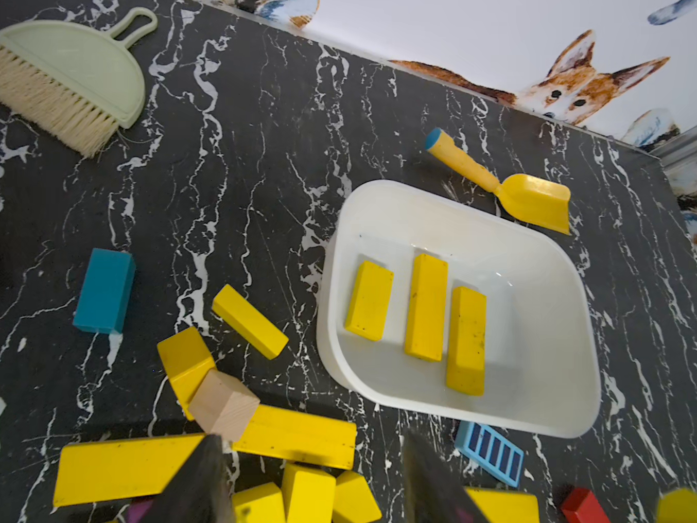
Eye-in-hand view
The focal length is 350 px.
the hand brush left/right of gripper:
left
the yellow toy shovel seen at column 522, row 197 lateral offset from the jaws (cm; count right as positive):
25
Cam view up-or-down from the gripper's centerline for the hand brush:
up
forward fingertip travel left to the hand brush (cm):
25
the yellow toy shovel z-depth (cm):
41
